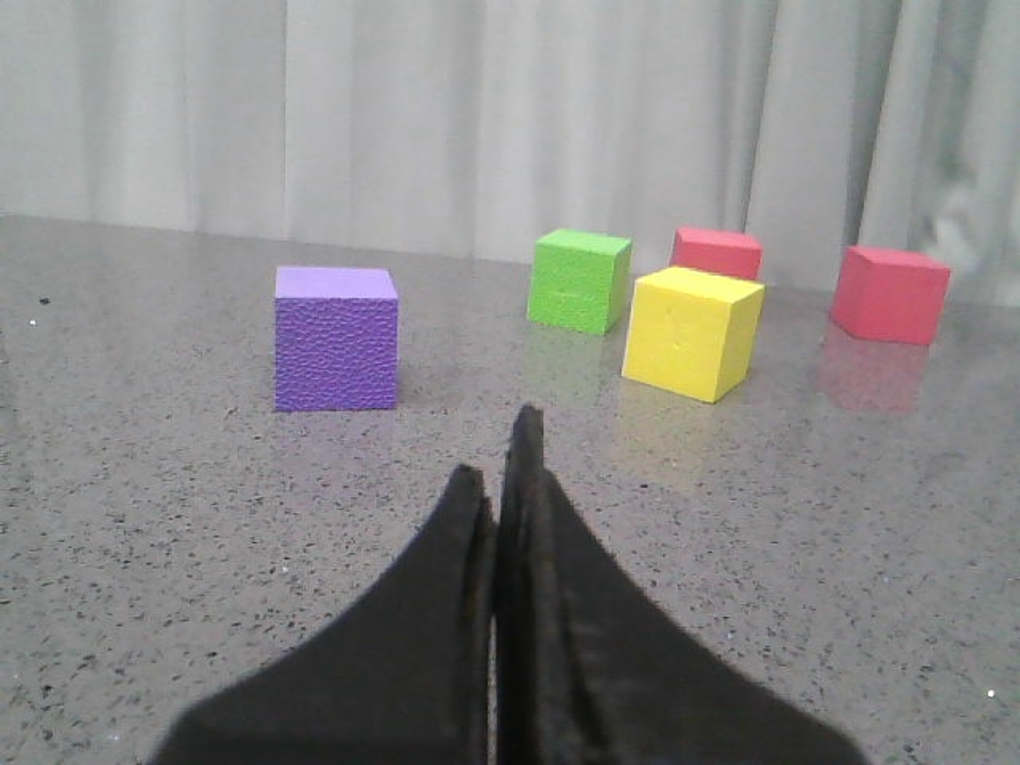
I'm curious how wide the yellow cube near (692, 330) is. 7.8 cm.
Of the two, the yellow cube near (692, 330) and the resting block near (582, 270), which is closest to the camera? The yellow cube.
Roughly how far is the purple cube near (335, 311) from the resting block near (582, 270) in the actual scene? 22.4 cm.
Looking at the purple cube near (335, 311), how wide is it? 5.8 cm.
